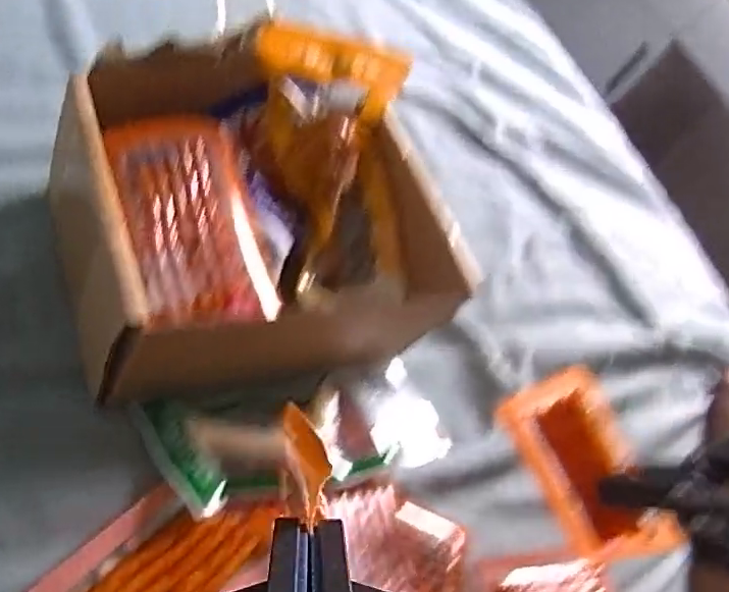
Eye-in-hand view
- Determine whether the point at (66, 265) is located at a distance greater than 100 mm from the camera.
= Yes
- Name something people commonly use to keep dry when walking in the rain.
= An umbrella
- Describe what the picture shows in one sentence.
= A blurry view from above shows colourful packages in and around an open brown carton on a wrinkled pale cloth, with dark gripper jaws at the bottom and another dark gripper at the right.
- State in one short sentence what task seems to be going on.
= Packaged items seem to be getting packed into or unpacked from a box with grippers.
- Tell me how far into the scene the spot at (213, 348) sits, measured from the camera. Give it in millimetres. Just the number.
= 247
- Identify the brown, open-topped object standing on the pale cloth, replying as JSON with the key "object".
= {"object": "cardboard box"}
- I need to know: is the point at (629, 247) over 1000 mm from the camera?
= No
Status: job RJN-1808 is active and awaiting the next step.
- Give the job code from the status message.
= RJN-1808
